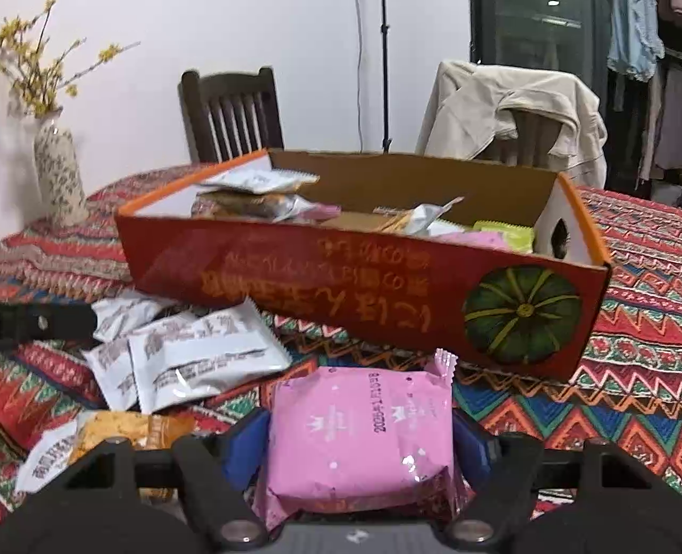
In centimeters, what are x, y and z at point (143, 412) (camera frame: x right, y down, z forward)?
(-9.7, 6.3, 16.7)

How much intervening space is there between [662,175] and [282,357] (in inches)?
141.22

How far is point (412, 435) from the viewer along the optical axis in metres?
0.107

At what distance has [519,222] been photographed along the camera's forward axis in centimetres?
37.1

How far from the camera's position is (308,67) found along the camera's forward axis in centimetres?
136.8

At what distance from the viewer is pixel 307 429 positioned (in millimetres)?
111

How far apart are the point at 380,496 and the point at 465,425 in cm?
3.2

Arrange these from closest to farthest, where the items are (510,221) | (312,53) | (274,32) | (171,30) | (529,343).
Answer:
(529,343) < (510,221) < (171,30) < (274,32) < (312,53)

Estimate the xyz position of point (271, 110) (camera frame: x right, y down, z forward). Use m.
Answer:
(-0.226, -0.542, 1.186)

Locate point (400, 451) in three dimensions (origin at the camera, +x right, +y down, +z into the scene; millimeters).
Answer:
(17, 49, 103)

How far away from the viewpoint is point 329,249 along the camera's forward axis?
205mm

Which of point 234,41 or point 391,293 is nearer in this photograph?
point 391,293

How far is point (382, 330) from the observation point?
218 mm

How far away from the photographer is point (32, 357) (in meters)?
0.228

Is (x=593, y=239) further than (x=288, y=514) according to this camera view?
Yes

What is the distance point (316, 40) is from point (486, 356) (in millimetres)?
1545

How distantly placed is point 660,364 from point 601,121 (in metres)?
1.059

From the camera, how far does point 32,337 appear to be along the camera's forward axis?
0.451ft

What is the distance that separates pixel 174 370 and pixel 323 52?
62.08 inches

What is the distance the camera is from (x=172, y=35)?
784 mm

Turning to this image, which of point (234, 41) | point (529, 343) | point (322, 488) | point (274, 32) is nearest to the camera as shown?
point (322, 488)

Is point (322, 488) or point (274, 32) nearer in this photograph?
point (322, 488)

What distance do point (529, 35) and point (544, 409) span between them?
2.092 meters
